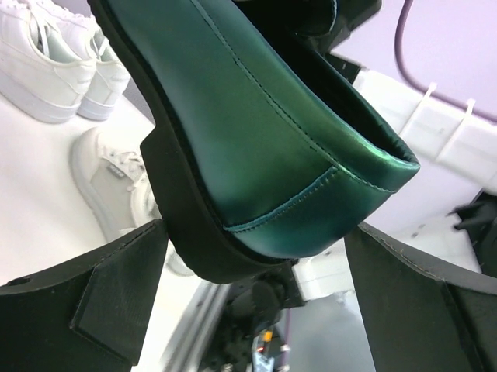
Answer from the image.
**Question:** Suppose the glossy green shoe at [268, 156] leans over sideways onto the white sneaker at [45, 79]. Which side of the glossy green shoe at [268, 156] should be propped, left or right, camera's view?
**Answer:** left

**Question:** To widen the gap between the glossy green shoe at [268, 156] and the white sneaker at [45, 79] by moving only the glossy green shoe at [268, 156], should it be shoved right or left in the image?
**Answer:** right

